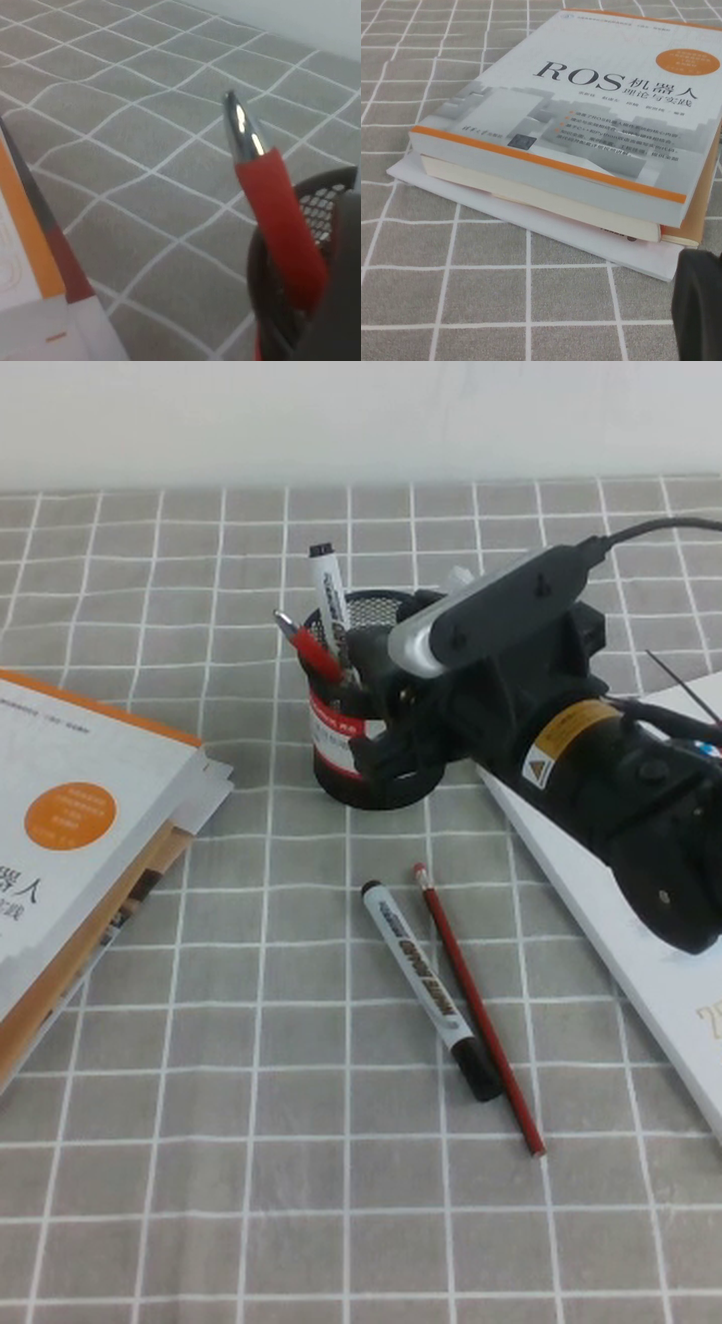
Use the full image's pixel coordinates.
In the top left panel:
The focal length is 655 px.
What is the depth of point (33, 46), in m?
0.459
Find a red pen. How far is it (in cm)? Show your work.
Location: (275, 201)
Endpoints: (252, 208), (293, 190)
Size in the image = sqrt((293 - 252)^2 + (208 - 190)^2) = 45 px
True size ≈ 1.1 cm
Depth = focal length * true size / size in the image = 655 * 1.1 / 45 = 16.0 cm
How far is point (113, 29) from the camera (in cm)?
49.4
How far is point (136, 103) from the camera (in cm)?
40.6
